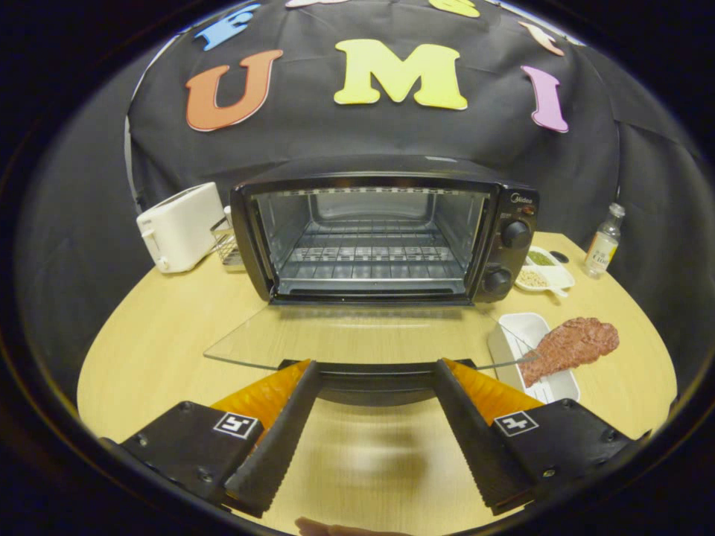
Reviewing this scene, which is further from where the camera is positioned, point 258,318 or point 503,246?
point 258,318

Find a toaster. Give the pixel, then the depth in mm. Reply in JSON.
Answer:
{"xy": [180, 227], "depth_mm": 371}

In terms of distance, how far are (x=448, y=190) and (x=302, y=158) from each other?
0.46 meters

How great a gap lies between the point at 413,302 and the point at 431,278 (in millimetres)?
46

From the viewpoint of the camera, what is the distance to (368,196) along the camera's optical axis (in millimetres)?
449

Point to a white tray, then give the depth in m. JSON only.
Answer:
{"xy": [526, 331], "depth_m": 0.232}

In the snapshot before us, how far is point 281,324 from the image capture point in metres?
0.30

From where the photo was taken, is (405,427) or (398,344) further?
(398,344)

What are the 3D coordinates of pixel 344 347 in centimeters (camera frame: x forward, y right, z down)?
(26.7, -1.6, 10.6)

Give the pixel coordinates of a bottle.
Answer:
[603, 241]

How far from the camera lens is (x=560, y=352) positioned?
172 millimetres

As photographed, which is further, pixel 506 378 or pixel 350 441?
pixel 506 378

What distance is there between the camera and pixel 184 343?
0.26 m

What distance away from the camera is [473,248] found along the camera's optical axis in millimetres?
257

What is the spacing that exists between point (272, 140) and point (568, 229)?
1.03 meters

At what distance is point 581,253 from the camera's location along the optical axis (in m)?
0.45

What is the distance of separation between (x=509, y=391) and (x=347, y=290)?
24.2cm

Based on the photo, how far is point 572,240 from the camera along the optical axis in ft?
2.10

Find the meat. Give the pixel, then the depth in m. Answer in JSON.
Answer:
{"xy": [570, 346], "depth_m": 0.167}

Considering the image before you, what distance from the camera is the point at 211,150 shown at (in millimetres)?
489

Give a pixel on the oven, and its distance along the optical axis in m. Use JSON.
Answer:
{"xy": [377, 231], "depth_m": 0.438}

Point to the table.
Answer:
[147, 350]

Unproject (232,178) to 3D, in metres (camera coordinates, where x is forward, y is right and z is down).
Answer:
(0.546, -0.345, -0.279)
